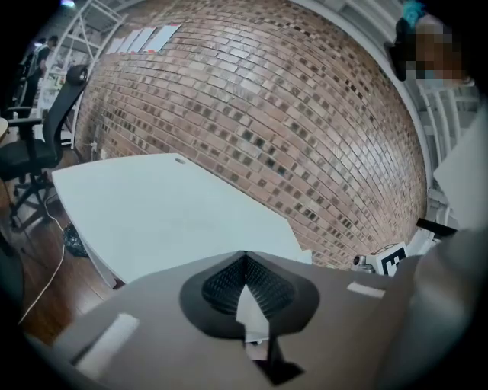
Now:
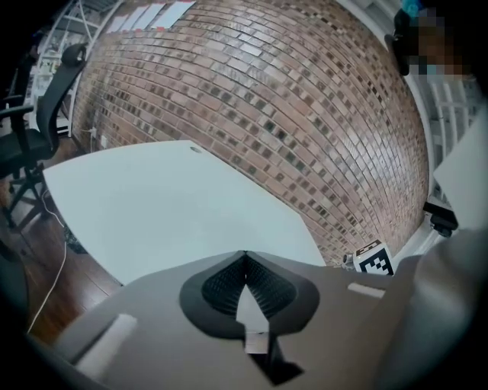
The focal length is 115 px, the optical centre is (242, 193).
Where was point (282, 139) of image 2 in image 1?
[261, 146]
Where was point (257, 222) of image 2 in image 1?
[227, 223]
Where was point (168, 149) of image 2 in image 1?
[153, 161]
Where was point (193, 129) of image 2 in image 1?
[180, 143]
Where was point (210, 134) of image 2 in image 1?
[195, 147]
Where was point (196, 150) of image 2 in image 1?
[180, 161]
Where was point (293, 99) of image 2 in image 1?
[269, 107]
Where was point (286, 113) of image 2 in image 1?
[262, 122]
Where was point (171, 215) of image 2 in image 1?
[142, 210]
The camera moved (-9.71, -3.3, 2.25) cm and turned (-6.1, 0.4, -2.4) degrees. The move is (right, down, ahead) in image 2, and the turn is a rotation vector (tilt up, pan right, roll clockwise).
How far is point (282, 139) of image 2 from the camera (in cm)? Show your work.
Same point in image 1: (261, 146)
Lens distortion: too large to triangulate
Depth by eye ≈ 54.0 cm
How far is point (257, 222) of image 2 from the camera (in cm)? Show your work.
Same point in image 1: (227, 223)
Lens distortion: small
Corrected for the turn = (227, 223) rotated by (6.1, -0.4, 2.4) degrees = (226, 210)
Parallax in x = 226 - 257 = -31 px
Pixels from centre = 226 - 242 = -16 px
Depth = (focal length * move right - pixels from centre * move ahead) / parallax = (115 * (-9.71) - (-16) * 2.25) / (-31) = (-1116.65 - (-36)) / (-31) = -1080.65 / (-31) = 34.9 cm
